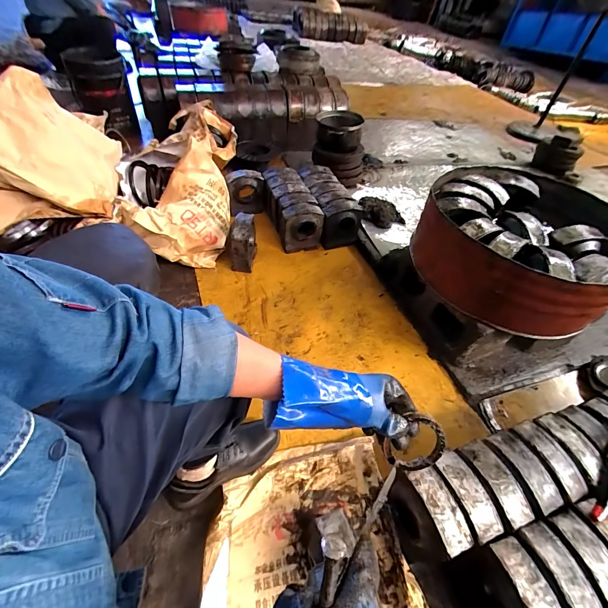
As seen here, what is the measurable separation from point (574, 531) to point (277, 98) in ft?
6.583

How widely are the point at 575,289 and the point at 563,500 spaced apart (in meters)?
0.419

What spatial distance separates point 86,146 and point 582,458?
5.118 feet

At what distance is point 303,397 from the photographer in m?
0.349

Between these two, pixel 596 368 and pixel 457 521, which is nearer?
pixel 457 521

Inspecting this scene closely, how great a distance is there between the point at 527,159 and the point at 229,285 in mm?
1825

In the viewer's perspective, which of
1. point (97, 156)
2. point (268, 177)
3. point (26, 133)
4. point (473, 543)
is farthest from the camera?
point (268, 177)

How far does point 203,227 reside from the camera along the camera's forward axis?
44.47 inches

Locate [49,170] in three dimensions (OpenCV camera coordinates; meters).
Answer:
(-0.755, -0.398, 0.940)

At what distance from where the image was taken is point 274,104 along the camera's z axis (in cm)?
171.9

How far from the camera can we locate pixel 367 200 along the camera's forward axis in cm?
136.1

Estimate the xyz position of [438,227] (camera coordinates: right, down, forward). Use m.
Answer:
(0.352, -0.200, 0.826)

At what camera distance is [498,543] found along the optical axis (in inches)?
21.63

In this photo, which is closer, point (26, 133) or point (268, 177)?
point (26, 133)

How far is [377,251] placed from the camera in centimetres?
123.2

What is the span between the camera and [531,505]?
588 mm

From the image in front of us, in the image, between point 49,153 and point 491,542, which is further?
point 49,153

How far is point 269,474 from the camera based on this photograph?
0.703 meters

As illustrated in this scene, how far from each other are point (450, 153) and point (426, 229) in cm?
121.8

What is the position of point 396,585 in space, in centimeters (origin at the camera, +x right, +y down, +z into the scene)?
(17.8, 54.2, 60.7)

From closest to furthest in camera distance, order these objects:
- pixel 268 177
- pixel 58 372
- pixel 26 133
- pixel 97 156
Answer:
1. pixel 58 372
2. pixel 26 133
3. pixel 97 156
4. pixel 268 177

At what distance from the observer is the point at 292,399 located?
0.344 meters

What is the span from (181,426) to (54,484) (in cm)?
17.0
